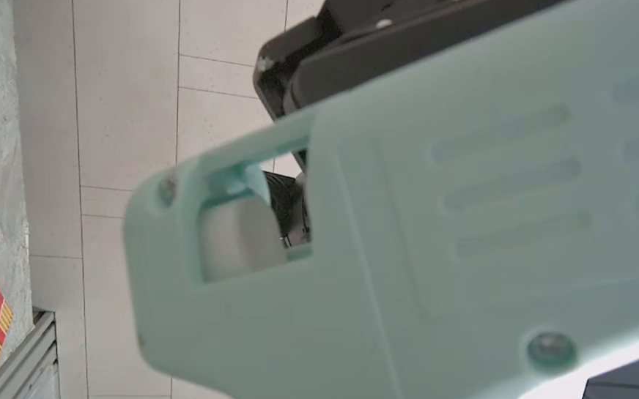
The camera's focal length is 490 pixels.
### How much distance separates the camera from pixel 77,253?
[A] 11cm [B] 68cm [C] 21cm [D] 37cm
[B]

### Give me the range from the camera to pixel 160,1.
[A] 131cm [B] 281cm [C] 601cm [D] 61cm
[D]

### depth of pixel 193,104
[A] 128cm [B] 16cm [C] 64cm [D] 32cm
[C]

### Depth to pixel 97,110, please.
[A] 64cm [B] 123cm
[A]

